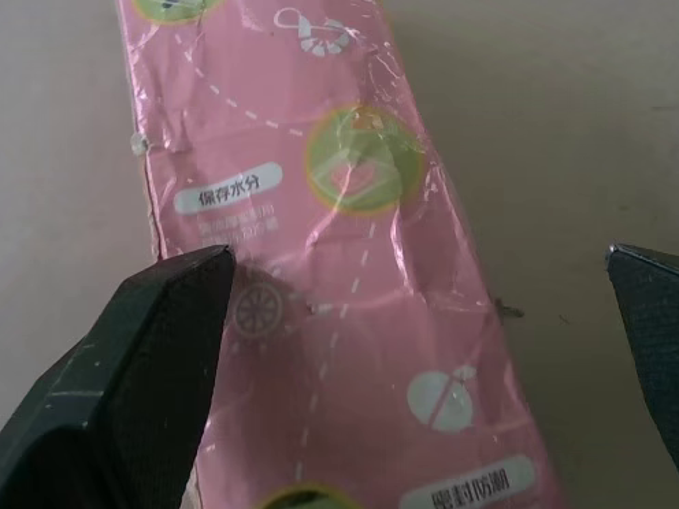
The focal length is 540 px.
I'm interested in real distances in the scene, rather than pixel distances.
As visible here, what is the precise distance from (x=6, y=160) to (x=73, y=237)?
0.123 feet

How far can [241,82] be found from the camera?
11.0 centimetres

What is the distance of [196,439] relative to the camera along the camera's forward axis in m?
0.083

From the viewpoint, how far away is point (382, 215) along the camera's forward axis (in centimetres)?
9.7

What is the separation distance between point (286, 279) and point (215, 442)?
0.030 metres

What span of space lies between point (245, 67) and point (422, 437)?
0.079 m

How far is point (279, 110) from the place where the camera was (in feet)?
0.349

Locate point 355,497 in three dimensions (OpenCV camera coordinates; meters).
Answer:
(0.003, 0.038, 0.084)

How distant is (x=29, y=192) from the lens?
164mm

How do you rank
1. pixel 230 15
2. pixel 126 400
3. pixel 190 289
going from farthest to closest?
pixel 230 15, pixel 190 289, pixel 126 400

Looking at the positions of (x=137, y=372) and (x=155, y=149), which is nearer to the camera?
(x=137, y=372)

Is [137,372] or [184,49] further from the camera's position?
[184,49]

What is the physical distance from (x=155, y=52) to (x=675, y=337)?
113 mm

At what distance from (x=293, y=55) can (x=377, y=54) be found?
17 mm

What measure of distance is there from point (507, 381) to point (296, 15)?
84 mm

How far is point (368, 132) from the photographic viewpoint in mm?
103

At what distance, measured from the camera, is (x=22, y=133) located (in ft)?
0.567

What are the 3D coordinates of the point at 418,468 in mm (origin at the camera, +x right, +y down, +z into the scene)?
(13, 35, 88)

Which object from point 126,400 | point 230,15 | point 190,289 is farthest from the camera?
point 230,15

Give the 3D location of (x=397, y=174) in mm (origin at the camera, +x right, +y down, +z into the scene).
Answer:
(11, -15, 100)

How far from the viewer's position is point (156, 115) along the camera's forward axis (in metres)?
0.113

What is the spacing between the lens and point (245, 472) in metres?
0.090
